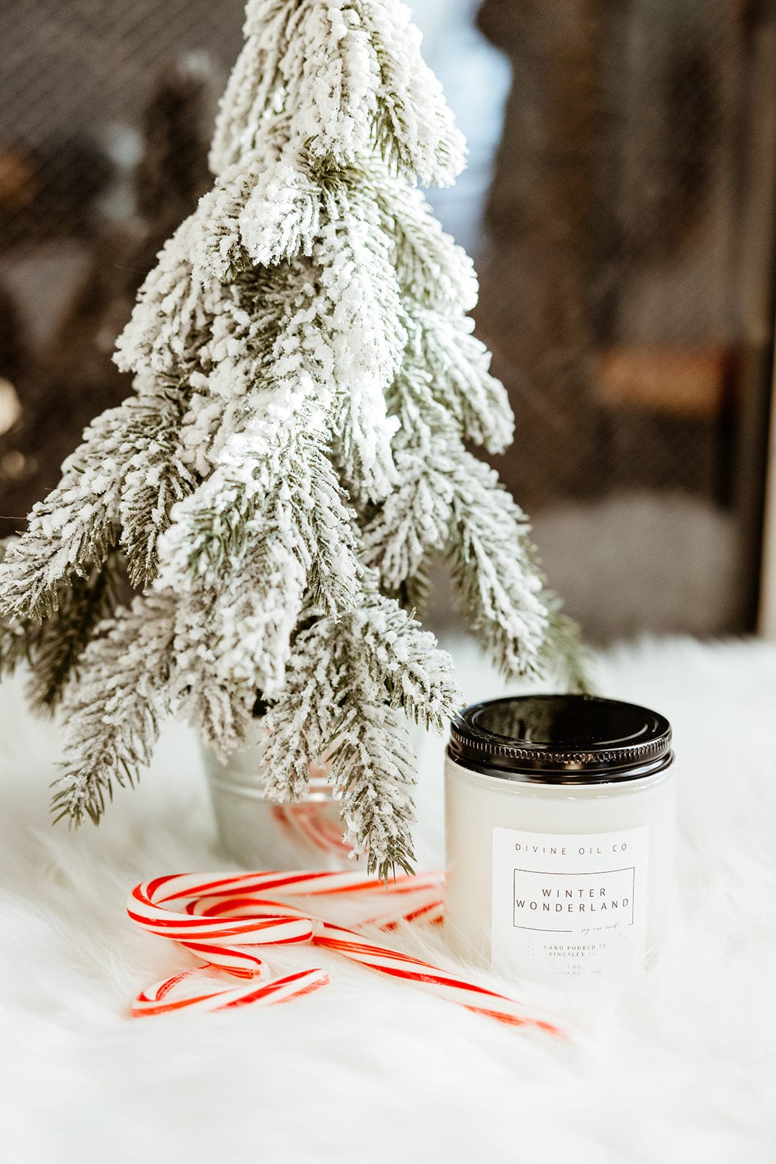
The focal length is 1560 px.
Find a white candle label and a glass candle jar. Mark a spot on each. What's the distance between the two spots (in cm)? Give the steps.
White candle label: at (569, 902), depth ≈ 48.3 cm
Glass candle jar: at (558, 835), depth ≈ 48.0 cm
Gap across the image ≈ 2.2 cm
Depth gap = 48.3 - 48.0 = 0.3 cm
Total distance = √(gap across the image² + depth gap²) = √(2.2² + 0.3²) = 2.2 cm
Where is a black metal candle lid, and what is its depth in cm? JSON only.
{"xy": [560, 739], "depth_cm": 49.6}
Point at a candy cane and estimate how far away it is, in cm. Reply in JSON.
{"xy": [281, 923], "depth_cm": 51.5}
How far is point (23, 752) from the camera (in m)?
0.679
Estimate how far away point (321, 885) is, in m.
0.552
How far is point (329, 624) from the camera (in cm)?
50.7
